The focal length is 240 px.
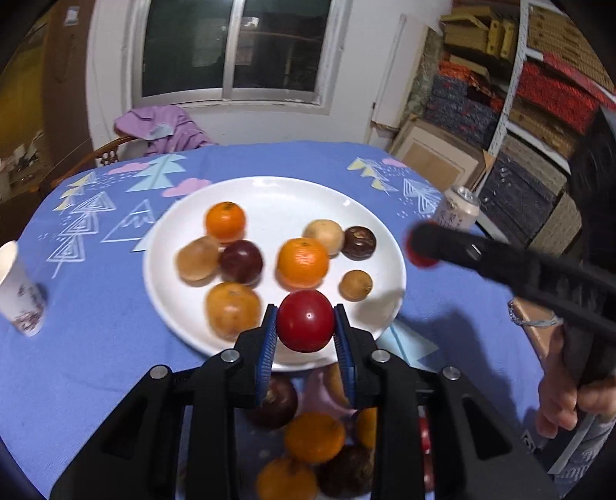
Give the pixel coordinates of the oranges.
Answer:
(302,262)

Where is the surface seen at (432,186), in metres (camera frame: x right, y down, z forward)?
(0.294, -0.155, 0.474)

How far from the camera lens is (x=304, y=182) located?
317 millimetres

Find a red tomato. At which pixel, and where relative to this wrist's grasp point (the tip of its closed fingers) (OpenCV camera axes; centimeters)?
(306, 321), offset (0.1, -0.3, -2.4)

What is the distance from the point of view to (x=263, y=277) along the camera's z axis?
0.731ft

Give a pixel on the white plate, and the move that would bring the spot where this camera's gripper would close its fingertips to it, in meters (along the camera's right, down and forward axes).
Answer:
(389, 246), offset (0.095, -0.043, 0.122)

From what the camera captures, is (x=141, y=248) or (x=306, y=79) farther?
(x=306, y=79)

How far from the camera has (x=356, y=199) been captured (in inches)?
14.79

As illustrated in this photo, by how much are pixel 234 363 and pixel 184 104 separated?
1423mm

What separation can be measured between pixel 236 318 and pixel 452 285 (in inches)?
10.61

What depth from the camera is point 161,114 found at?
28.32 inches

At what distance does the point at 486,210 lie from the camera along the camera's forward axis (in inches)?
38.21

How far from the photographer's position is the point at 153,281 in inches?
6.47

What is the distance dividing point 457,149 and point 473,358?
120.6 centimetres

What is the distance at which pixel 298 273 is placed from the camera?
19.8 centimetres

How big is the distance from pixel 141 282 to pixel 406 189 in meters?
0.478

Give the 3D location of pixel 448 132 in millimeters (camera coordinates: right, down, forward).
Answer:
(822, -696, 1041)

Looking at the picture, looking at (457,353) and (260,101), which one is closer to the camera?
(457,353)

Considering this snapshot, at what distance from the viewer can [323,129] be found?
1.284m

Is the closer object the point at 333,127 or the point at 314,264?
the point at 314,264
